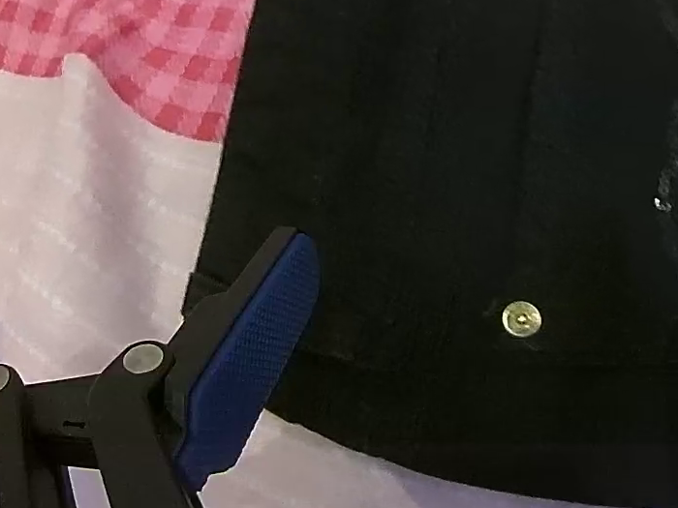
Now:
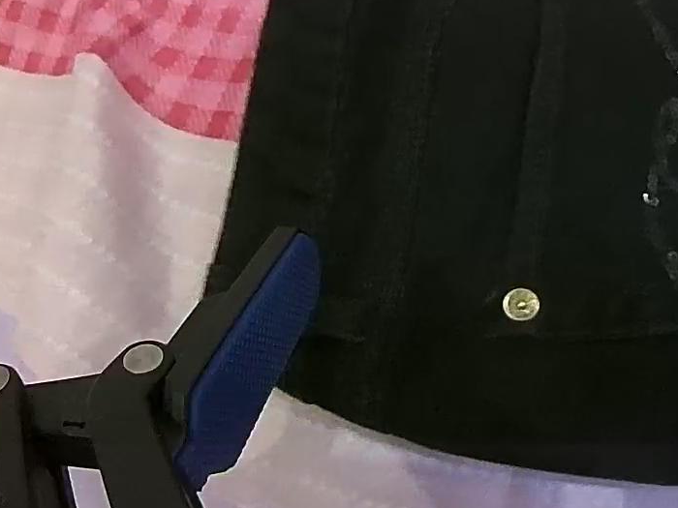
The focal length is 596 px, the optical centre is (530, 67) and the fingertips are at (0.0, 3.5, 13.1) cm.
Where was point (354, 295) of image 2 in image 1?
[349, 306]
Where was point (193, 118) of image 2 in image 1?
[183, 120]
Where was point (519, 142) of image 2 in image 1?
[521, 144]
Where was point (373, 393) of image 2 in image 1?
[370, 409]
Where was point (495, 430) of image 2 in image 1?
[495, 453]
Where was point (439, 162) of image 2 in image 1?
[436, 166]
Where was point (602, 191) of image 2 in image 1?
[610, 196]
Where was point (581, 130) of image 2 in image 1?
[588, 130]
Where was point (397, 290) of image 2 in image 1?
[393, 302]
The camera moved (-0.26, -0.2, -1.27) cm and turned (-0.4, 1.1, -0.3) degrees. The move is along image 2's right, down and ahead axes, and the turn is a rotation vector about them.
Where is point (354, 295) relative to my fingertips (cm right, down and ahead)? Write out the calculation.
Same point in image 1: (349, 306)
Lens distortion: too large to triangulate
Depth by eye ≈ 16.0 cm
Right of the camera ≈ -5.1 cm
Down from the camera ≈ 6.7 cm
From the fingertips = (right, down, depth) − fingertips = (-5.1, 6.7, 16.0) − (0.0, 3.5, 13.1) = (-5.1, 3.2, 2.9) cm
Is that point where the fingertips would close? no
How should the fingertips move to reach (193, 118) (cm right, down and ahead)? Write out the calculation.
Same point in image 1: (183, 120)
Lens distortion: significant, but it mostly cancels in the depth
Without the rotation = (183, 120) rotated by (0.4, -1.1, 0.3) degrees = (167, 115)
Shift in x = 167 − 193 = -26 px
Pixels from centre = 167 − 530 = -363 px
Depth = (focal length × move right − pixels from centre × move ahead) / shift = (596 × (-0.26) − (-363) × (-1.27)) / (-26) = (-154.96 − 461.01) / (-26) = -615.97 / (-26) = 23.7 cm
Right of the camera ≈ -15.2 cm
Down from the camera ≈ 2.3 cm
From the fingertips = (right, down, depth) − fingertips = (-15.2, 2.3, 23.7) − (0.0, 3.5, 13.1) = (-15.2, -1.2, 10.6) cm
Is that point where the fingertips would close? no
